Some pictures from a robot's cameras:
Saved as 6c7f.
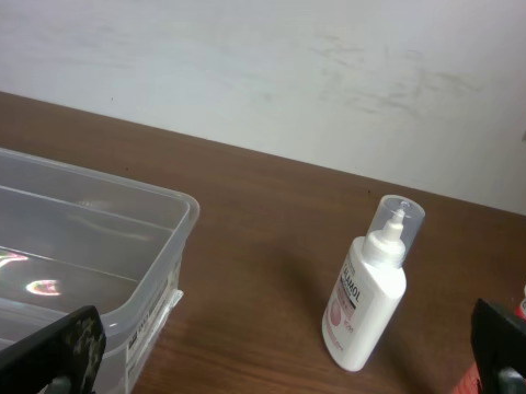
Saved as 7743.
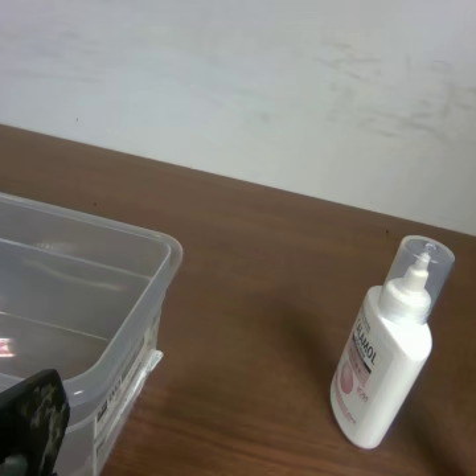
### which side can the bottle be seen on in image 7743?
right

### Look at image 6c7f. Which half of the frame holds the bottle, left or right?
right

